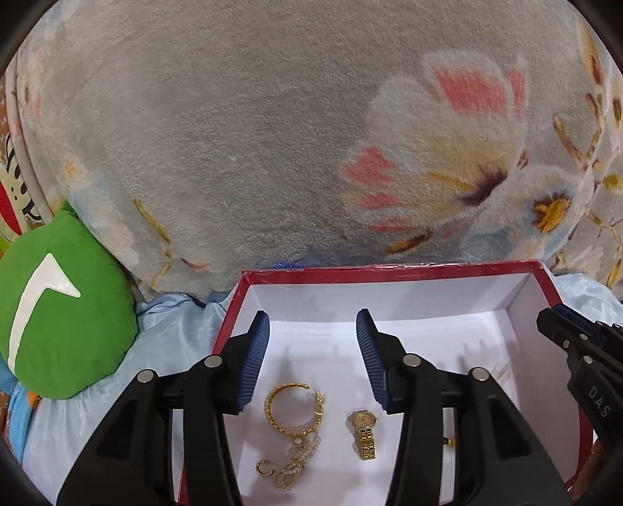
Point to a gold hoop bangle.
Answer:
(294, 409)

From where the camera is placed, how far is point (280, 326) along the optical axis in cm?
27.8

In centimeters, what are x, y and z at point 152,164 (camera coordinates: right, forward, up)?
(-15.5, 18.5, 8.6)

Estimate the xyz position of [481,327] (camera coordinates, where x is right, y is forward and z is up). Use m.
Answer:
(0.206, 0.227, -0.091)

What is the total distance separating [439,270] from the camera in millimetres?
201

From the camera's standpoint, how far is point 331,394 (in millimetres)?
209

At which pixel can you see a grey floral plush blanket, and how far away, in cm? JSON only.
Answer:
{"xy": [311, 136], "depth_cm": 17.1}

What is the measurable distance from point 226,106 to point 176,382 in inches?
7.24

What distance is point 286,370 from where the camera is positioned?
236mm

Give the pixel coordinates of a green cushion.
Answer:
(58, 319)

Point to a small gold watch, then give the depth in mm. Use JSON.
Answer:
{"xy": [365, 432], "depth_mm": 167}

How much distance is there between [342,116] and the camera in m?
0.156

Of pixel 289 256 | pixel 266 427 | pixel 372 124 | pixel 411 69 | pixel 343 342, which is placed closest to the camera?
pixel 411 69

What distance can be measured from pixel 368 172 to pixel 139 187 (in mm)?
232

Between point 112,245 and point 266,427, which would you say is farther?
point 112,245

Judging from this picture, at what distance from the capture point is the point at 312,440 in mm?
173

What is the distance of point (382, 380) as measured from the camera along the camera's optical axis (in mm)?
76

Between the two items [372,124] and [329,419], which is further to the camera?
[329,419]

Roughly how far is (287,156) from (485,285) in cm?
23.6

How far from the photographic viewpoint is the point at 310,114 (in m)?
0.158

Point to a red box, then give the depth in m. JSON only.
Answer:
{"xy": [389, 269], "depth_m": 0.208}

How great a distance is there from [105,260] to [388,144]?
0.409 m
